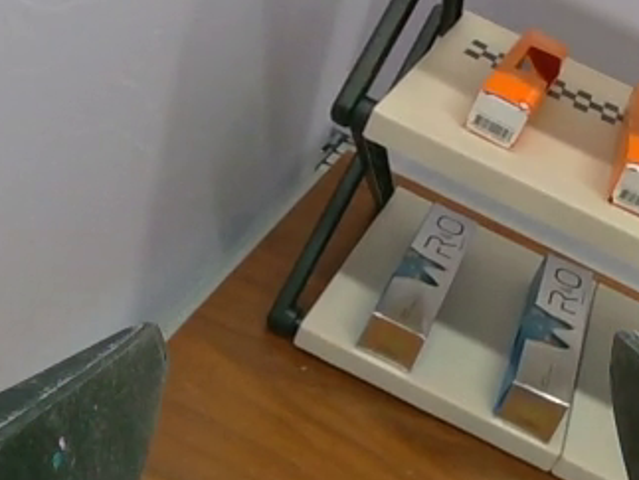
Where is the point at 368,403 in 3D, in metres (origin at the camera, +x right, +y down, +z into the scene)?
(0.040, 0.130, 0.615)

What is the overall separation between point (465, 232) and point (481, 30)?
0.600ft

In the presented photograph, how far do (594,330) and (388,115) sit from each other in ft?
1.125

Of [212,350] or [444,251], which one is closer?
[212,350]

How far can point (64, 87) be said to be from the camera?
0.420 m

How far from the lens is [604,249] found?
1.556 ft

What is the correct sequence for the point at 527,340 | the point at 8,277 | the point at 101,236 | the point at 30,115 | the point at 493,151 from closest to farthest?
the point at 30,115, the point at 8,277, the point at 493,151, the point at 101,236, the point at 527,340

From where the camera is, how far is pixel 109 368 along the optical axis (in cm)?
12.8

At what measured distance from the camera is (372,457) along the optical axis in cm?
57.7

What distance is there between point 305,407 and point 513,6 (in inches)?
17.77

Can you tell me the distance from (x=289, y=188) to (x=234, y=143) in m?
0.180

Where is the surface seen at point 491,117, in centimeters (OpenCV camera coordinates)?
(11.3, -8.1, 49.5)

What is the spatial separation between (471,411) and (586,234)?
0.627 ft

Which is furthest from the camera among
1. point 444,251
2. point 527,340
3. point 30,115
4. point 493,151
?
point 444,251

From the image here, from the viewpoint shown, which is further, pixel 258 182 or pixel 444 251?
pixel 258 182

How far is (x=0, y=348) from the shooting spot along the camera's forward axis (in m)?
0.486

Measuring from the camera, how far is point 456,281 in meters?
0.712

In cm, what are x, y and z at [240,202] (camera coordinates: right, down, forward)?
(-7.1, -3.5, 73.1)

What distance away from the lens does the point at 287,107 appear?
720 mm

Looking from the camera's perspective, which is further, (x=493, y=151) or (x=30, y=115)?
(x=493, y=151)

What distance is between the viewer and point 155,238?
605 mm

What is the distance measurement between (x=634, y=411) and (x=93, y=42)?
365 millimetres

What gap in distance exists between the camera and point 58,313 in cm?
52.8
